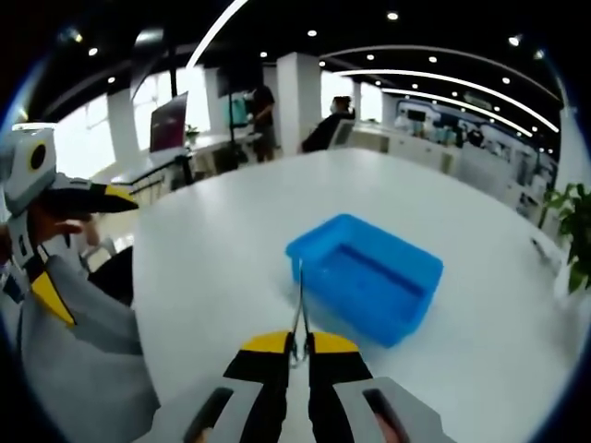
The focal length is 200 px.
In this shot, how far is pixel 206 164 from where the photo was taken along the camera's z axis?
2.612 m

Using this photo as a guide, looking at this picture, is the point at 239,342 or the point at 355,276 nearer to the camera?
the point at 239,342

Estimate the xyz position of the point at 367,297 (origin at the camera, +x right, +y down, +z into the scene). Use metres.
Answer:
(0.088, 0.079, 0.228)

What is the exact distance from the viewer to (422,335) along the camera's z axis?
0.174 m

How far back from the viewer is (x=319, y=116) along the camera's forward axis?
3.385 meters

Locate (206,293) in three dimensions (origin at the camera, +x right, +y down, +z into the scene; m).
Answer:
(-0.125, 0.081, 0.238)

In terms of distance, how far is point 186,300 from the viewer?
0.226 metres

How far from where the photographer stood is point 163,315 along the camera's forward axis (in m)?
0.201

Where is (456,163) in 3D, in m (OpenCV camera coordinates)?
(2.511, -1.130, 2.192)

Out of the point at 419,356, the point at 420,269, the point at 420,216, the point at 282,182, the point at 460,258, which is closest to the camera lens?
the point at 419,356

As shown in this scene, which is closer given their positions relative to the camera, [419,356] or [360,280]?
[419,356]

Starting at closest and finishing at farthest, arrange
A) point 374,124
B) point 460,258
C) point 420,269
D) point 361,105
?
point 420,269, point 460,258, point 374,124, point 361,105

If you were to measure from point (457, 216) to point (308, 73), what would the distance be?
145.22 inches

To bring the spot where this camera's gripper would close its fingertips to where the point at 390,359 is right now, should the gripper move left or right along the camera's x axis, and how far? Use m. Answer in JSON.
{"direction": "right", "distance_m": 0.092}

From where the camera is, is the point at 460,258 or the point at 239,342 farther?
the point at 460,258

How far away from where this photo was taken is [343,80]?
3814 mm

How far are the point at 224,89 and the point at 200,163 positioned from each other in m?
1.470

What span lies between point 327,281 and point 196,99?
4.399m

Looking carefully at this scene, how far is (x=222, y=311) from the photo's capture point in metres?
0.216

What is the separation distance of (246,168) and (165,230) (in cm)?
45.2

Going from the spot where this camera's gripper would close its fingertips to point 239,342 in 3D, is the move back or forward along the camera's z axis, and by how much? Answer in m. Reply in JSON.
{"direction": "forward", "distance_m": 0.058}

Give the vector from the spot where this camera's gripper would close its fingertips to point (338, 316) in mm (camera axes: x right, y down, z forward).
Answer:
(43, 33, 86)

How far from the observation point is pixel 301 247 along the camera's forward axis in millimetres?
248

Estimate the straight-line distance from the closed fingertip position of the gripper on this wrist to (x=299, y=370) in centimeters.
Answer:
7.9

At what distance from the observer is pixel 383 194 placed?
0.497 m

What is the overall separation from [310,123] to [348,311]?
12.613ft

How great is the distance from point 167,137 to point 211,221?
1.751 feet
